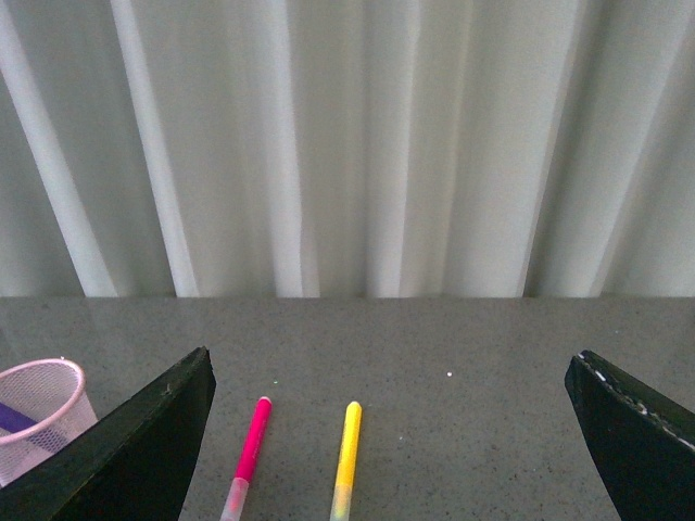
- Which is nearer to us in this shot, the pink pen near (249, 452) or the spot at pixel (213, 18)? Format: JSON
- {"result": "pink pen near (249, 452)"}
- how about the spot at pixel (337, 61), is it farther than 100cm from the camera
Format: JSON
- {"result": false}
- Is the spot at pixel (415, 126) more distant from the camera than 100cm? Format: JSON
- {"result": false}
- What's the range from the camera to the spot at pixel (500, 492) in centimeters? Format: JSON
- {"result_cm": 37.1}
